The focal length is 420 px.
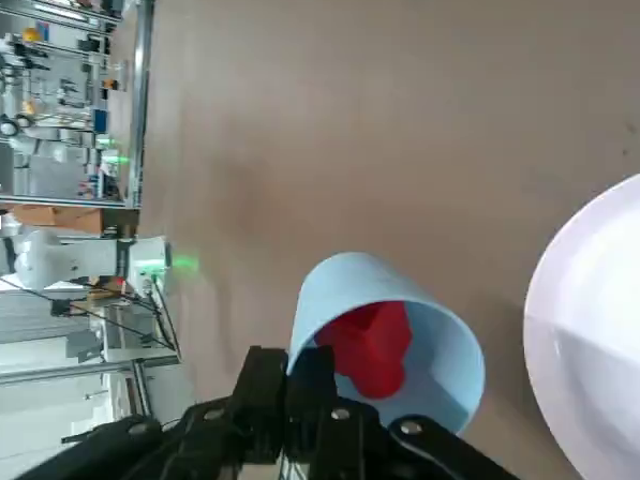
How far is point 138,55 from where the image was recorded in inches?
85.30

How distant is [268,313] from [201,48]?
73.0 centimetres

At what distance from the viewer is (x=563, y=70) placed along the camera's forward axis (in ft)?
0.823

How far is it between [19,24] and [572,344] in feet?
22.091

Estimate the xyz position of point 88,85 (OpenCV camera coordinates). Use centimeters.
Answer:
(-270.3, -181.0, 477.5)

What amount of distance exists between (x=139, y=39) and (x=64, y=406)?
12.038ft

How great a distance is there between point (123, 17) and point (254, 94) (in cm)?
297.9

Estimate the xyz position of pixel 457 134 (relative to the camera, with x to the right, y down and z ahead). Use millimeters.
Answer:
(106, -82, 321)

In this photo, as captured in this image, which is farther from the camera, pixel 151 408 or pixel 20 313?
pixel 20 313

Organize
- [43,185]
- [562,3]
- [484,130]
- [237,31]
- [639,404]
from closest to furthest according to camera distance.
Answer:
[639,404]
[562,3]
[484,130]
[237,31]
[43,185]

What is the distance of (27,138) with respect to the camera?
2754 millimetres

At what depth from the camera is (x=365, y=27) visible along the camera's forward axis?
42.8 centimetres

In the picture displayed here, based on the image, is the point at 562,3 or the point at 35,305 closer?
the point at 562,3

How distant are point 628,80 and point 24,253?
1.282m

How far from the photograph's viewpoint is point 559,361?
0.237 metres

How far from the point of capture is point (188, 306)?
105.9 centimetres

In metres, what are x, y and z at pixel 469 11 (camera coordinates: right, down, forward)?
(0.114, -0.175, 0.313)

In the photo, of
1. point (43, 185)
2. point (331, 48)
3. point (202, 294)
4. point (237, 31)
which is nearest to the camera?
point (331, 48)

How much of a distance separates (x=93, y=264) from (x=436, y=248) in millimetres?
1129

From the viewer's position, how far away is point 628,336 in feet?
0.697

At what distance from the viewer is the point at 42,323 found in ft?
17.927

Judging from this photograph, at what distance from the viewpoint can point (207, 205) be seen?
93.2 cm

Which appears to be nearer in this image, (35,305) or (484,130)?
(484,130)
